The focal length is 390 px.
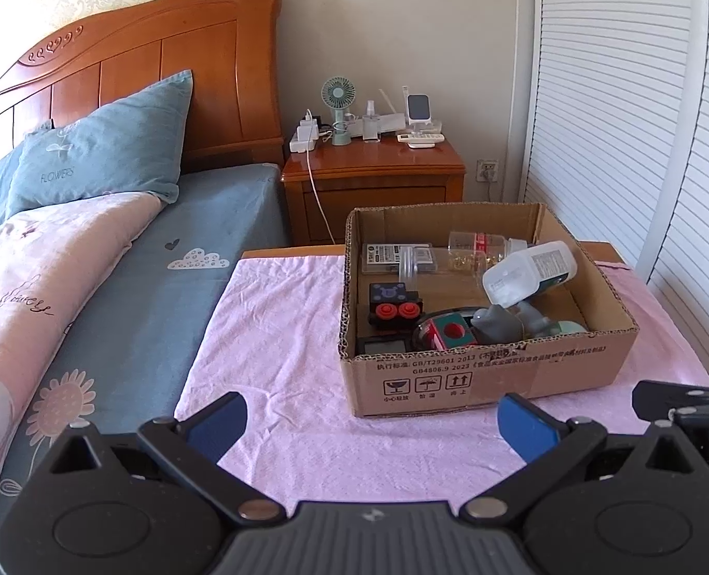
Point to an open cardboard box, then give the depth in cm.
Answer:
(486,387), 29.1 cm

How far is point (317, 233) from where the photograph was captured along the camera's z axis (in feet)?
3.497

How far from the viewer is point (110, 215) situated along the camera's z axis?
2.336ft

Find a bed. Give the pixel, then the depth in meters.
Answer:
(134, 288), 0.644 meters

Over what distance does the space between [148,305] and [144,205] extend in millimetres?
347

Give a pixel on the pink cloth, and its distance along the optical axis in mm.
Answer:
(284,330), 412 mm

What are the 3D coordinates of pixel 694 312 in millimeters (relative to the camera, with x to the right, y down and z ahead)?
(592, 36, 479)

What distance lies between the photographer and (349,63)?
111.8 cm

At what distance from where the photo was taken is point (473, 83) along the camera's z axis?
1.158 metres

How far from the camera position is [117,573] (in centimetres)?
3.7

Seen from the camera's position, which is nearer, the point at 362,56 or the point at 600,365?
the point at 600,365

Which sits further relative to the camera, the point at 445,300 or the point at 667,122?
the point at 667,122

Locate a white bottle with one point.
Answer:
[530, 273]

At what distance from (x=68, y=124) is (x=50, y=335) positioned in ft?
3.307

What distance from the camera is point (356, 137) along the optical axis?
115.0 centimetres

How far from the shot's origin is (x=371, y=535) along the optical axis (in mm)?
51

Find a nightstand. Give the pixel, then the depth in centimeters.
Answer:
[377,174], 95.7 centimeters

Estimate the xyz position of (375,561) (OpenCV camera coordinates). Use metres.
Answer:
(0.003, 0.040, 0.046)

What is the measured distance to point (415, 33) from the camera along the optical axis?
1.062 m

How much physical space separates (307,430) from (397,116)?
1108mm

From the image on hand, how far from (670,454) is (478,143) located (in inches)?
55.48

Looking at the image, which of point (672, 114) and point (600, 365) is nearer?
point (600, 365)
